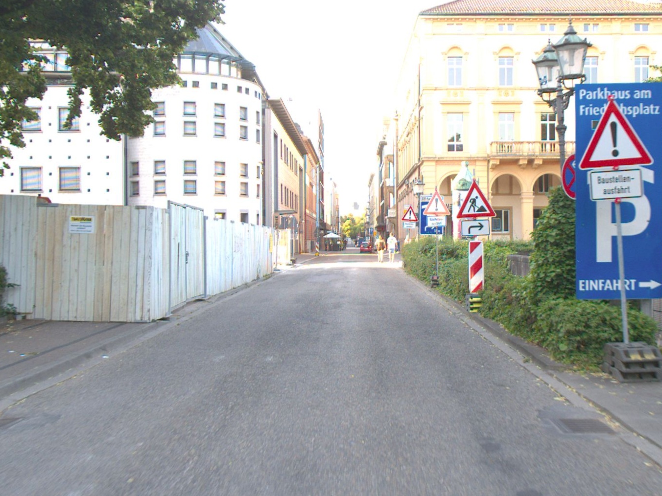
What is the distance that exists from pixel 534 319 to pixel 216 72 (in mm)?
45138

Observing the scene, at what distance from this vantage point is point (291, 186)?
76.6 m

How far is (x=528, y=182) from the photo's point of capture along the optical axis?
59.0 metres

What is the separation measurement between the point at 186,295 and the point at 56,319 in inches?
156

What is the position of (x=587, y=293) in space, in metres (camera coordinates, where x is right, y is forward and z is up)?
(3.19, 9.69, -0.54)

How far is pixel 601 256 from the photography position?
9663mm

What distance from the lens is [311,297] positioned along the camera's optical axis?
2111cm

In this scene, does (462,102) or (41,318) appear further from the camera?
(462,102)

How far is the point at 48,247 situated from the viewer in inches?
567

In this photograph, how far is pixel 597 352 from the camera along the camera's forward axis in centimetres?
927

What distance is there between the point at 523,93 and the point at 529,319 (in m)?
49.9

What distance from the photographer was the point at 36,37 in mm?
15314

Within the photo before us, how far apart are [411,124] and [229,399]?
64392 mm

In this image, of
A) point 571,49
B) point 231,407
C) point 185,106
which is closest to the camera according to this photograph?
point 231,407

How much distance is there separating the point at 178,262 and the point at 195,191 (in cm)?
3526

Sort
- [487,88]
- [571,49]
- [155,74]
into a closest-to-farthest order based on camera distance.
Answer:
[571,49] < [155,74] < [487,88]

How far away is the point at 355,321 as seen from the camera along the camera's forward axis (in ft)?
48.1

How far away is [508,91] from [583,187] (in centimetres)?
5182

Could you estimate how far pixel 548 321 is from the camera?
10.3m

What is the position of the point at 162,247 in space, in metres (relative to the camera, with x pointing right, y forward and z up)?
(-3.20, 15.22, 0.01)

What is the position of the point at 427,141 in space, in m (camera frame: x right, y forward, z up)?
(7.24, 59.13, 7.63)

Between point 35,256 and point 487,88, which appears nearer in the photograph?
point 35,256
